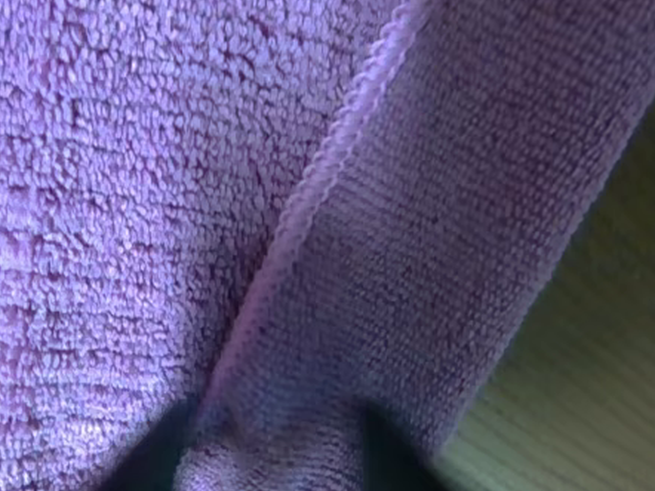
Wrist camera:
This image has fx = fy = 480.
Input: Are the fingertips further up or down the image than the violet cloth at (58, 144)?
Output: down
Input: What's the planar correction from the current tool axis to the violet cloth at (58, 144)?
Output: left by 3.3 centimeters, up by 5.6 centimeters
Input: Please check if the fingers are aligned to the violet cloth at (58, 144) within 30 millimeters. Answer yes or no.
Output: no
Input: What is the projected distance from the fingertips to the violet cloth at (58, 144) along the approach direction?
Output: 0.6 centimeters
